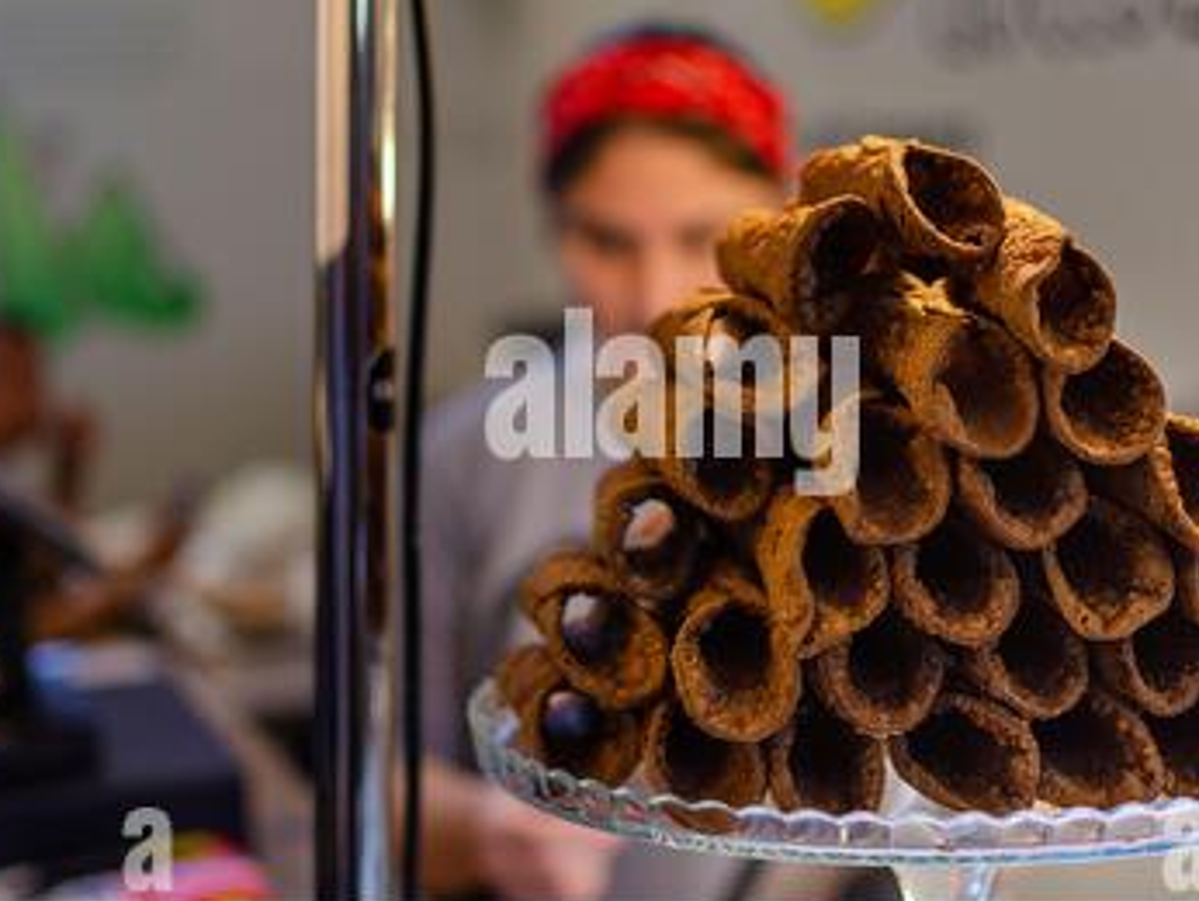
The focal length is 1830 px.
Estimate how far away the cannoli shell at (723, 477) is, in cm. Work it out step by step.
Edge pixels: (709, 379), (709, 516)
Actual span ≈ 4.6 cm
Span in the image = 516 − 379 = 137 px
Distance from the camera = focal length × actual span ÷ span in the image = 1830 × 4.6 ÷ 137 = 61.4 cm
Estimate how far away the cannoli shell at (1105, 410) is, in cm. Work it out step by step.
Edge pixels: (1115, 340), (1115, 466)
Actual span ≈ 4.0 cm
Span in the image = 466 − 340 = 126 px
Distance from the camera = focal length × actual span ÷ span in the image = 1830 × 4.0 ÷ 126 = 58.1 cm
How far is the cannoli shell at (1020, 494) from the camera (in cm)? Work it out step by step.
Edge pixels: (956, 492), (1088, 492)
Actual span ≈ 4.1 cm
Span in the image = 1088 − 956 = 132 px
Distance from the camera = focal length × actual span ÷ span in the image = 1830 × 4.1 ÷ 132 = 56.8 cm
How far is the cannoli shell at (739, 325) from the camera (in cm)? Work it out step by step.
Edge pixels: (649, 325), (828, 409)
Actual span ≈ 6.8 cm
Span in the image = √((828 − 649)² + (409 − 325)²) = 198 px
Distance from the camera = focal length × actual span ÷ span in the image = 1830 × 6.8 ÷ 198 = 62.8 cm
